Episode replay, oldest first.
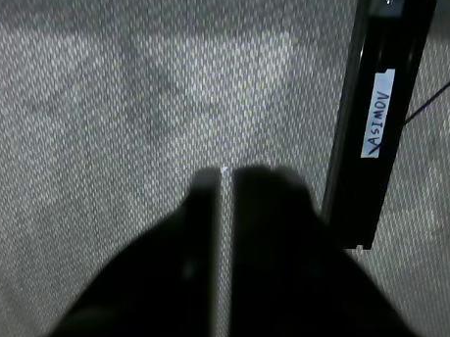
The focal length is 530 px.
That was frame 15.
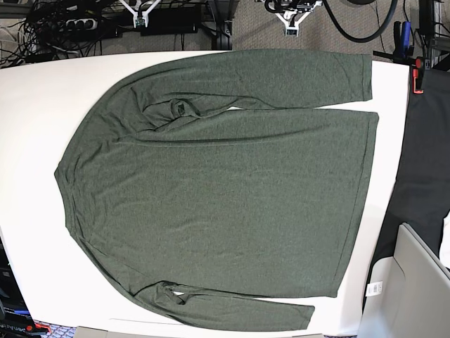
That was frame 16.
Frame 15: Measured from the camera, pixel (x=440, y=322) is 75 cm away.
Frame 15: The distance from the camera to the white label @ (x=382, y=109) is 57 cm.
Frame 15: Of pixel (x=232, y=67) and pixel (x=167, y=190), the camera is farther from pixel (x=167, y=190).
